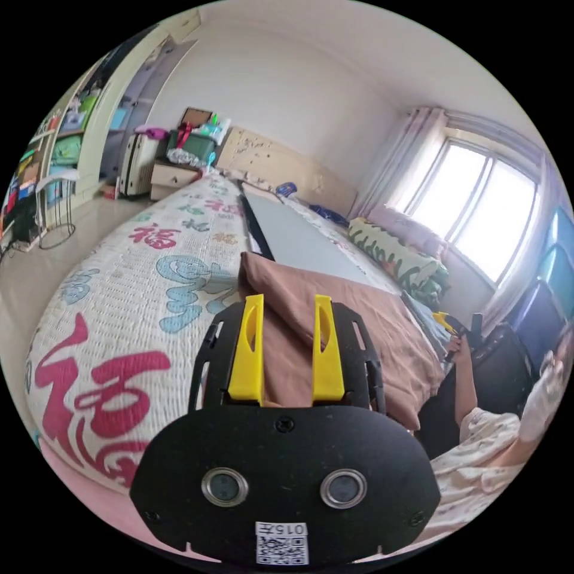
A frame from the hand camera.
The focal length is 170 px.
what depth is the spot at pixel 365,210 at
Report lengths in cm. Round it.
254
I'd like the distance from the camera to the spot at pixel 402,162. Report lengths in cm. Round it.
184
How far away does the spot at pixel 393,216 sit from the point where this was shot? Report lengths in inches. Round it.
64
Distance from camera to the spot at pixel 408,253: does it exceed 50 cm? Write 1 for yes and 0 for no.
1
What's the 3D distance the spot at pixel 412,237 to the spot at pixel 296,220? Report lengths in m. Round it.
1.21
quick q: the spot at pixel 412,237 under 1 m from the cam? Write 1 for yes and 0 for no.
0
